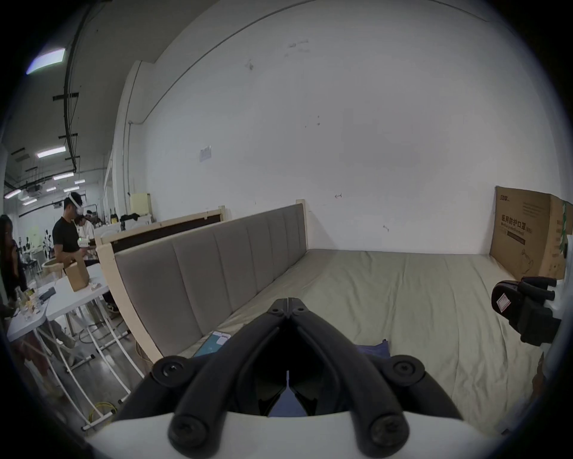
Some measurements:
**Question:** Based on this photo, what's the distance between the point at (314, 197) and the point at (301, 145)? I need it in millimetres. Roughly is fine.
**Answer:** 415mm

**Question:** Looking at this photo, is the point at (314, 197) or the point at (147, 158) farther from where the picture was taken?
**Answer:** the point at (147, 158)

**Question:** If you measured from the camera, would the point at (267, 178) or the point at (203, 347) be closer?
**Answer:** the point at (203, 347)

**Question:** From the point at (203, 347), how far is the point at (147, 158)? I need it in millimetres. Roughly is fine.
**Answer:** 3897mm

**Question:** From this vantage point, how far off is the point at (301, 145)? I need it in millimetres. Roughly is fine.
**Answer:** 1170mm

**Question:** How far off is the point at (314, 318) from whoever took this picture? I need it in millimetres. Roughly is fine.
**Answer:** 82mm

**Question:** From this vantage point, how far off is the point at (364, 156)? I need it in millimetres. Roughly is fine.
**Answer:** 992mm

